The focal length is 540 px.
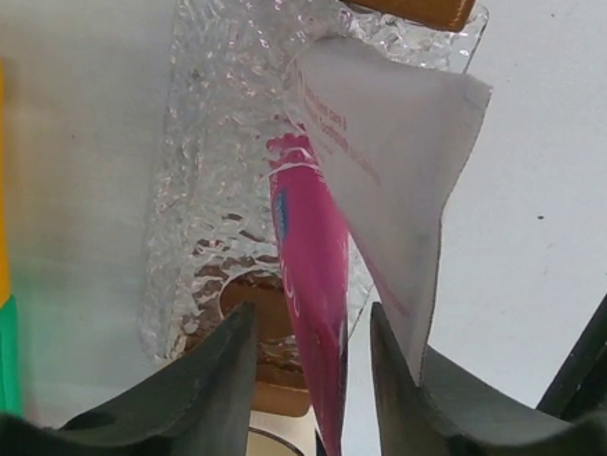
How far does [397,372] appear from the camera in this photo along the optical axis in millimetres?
96

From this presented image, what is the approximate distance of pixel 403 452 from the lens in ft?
0.300

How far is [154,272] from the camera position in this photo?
0.296 metres

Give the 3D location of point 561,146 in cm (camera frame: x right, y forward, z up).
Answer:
(12.7, 26.1, 4.0)

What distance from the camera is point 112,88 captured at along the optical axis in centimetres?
24.3

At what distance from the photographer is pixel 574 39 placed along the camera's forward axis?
23.4 centimetres

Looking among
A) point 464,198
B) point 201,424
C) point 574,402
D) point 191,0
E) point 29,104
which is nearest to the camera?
point 201,424

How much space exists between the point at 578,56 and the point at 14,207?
278mm

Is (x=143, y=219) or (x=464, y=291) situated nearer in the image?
(x=143, y=219)

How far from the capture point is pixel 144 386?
8.8cm

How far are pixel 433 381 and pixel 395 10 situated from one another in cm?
10.6

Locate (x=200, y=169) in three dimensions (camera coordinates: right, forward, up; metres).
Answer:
(-0.049, 0.262, 0.028)

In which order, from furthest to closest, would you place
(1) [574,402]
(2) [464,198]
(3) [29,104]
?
(1) [574,402]
(2) [464,198]
(3) [29,104]

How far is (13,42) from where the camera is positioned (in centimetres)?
23.2

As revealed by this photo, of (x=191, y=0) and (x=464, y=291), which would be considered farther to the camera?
(x=464, y=291)

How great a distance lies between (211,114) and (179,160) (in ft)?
0.094

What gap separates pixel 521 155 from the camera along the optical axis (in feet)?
0.865

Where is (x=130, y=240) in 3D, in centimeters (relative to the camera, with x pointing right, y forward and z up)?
(-9.0, 28.6, -0.7)

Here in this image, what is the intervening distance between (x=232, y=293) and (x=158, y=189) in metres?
0.072

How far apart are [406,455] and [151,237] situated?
0.725ft

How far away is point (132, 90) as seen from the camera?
0.799 ft

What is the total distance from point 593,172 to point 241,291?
0.609ft

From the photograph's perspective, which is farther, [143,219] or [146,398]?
[143,219]
